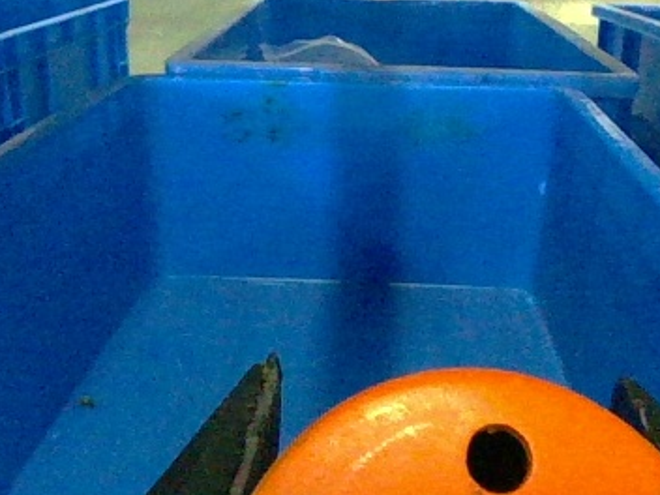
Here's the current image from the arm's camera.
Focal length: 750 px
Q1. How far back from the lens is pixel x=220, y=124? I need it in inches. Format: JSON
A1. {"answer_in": 21.0}

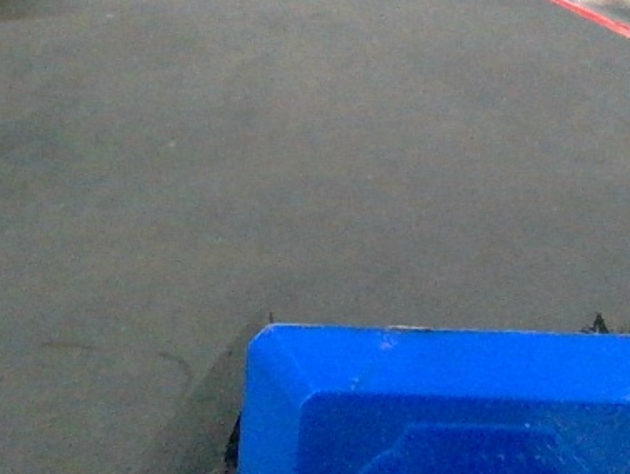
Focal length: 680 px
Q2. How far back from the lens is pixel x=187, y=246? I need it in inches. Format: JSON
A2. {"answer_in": 19.2}

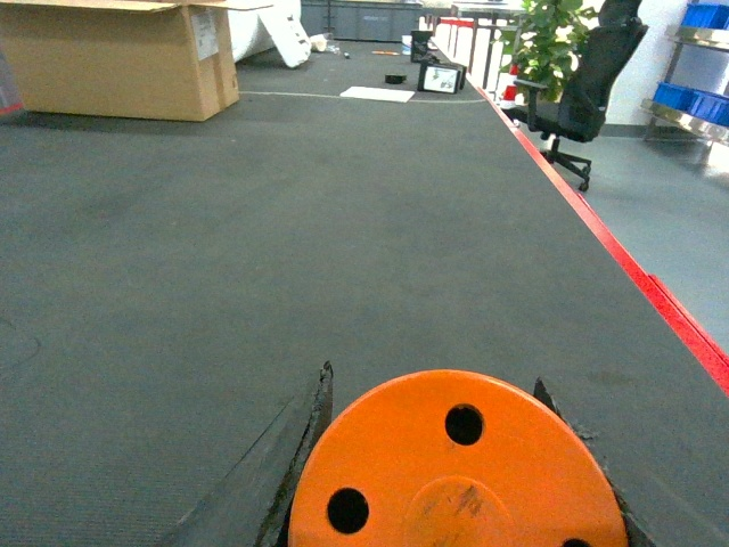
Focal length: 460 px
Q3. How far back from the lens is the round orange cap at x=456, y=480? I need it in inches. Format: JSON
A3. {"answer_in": 2.6}

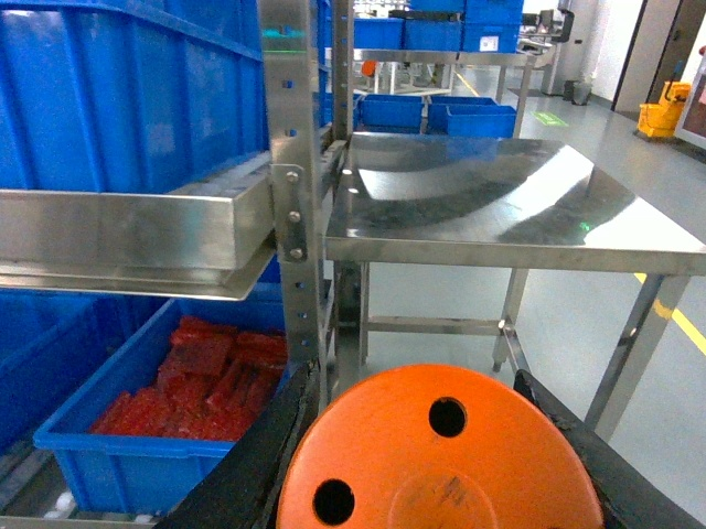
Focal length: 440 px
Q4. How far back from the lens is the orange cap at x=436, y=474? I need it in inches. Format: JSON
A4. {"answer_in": 2.5}

